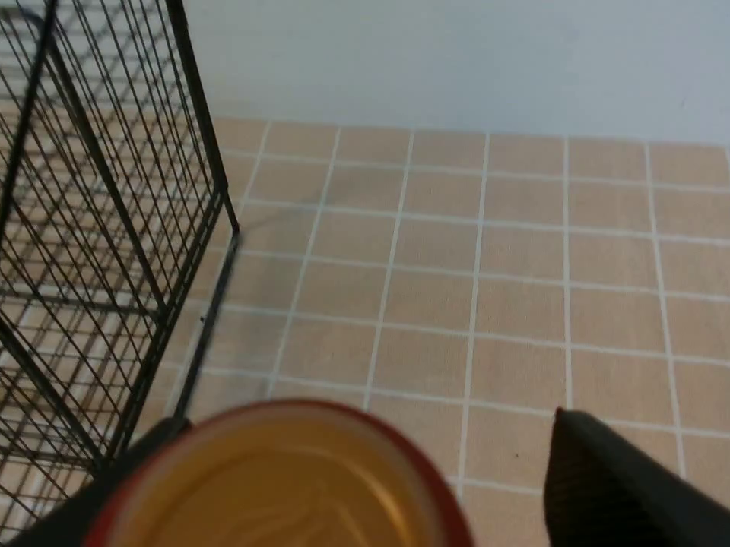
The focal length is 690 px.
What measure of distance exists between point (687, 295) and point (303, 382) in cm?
21.8

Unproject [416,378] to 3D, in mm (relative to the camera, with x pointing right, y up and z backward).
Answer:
(27, -55, -359)

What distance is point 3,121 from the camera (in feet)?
1.597

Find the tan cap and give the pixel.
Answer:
[282,479]

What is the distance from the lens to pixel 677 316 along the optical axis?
38.0cm

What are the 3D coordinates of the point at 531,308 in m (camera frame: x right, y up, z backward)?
(0.093, -0.020, -0.385)

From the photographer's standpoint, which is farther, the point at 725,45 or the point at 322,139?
the point at 322,139

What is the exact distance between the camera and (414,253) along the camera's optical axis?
411mm

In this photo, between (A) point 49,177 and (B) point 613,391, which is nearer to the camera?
(B) point 613,391

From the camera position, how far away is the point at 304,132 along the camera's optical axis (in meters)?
0.482

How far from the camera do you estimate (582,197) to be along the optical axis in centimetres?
43.6

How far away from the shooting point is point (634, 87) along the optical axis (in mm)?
435

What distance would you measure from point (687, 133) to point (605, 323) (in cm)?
16.3

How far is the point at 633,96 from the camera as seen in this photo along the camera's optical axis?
439mm

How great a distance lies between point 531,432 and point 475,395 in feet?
0.107

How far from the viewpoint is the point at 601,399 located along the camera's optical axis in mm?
349

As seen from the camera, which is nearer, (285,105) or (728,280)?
(728,280)

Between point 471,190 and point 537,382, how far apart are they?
141mm
